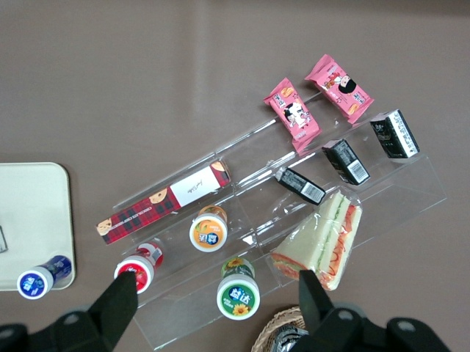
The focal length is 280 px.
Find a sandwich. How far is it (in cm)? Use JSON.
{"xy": [323, 246], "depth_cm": 35.2}
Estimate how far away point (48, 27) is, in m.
0.550
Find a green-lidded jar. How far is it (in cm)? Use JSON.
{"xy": [239, 297], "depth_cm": 35.5}
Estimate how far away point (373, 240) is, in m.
0.587
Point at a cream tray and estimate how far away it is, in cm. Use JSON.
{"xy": [33, 213], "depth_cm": 57.9}
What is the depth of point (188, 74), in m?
0.557
